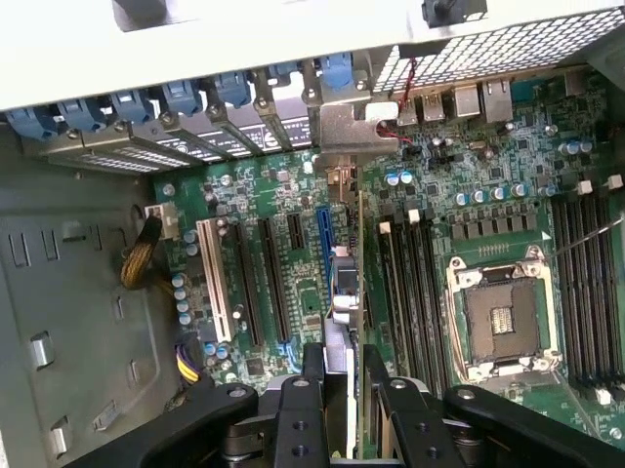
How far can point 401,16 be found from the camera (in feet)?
0.377

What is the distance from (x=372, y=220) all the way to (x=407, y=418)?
0.194 meters

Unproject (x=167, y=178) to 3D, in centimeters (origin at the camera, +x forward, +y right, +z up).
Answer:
(27.1, -10.2, 4.2)

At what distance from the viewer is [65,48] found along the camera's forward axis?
0.381 feet

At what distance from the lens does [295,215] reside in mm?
263

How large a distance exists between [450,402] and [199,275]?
211mm

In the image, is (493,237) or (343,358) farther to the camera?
(493,237)

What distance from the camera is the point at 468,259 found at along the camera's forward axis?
0.272 m

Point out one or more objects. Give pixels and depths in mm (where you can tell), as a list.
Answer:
- motherboard (282,184): 270 mm
- gpu (348,303)

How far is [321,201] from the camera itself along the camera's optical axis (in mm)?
270

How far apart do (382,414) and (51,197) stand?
0.173 metres

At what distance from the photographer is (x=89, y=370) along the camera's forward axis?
0.186 m

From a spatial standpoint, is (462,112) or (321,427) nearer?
(321,427)

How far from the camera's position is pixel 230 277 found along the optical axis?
276 mm

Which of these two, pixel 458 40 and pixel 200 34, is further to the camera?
pixel 458 40

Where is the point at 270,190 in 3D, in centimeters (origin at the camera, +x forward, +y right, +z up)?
(27.0, -2.9, 3.4)

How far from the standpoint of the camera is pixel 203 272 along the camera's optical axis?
0.272m

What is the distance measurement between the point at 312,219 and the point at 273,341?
0.093 meters
